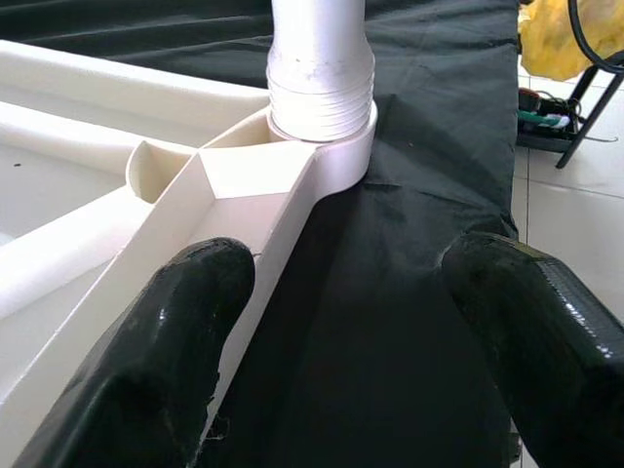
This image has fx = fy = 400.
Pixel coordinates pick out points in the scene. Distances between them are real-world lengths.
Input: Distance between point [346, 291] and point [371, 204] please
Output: 58 millimeters
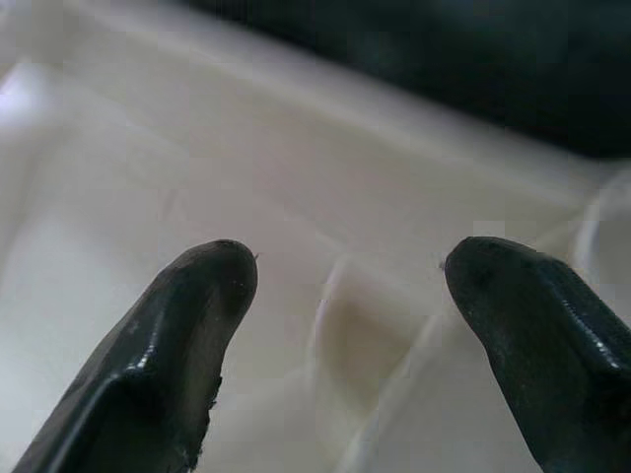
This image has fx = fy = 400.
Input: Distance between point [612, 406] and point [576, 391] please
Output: 5 millimeters
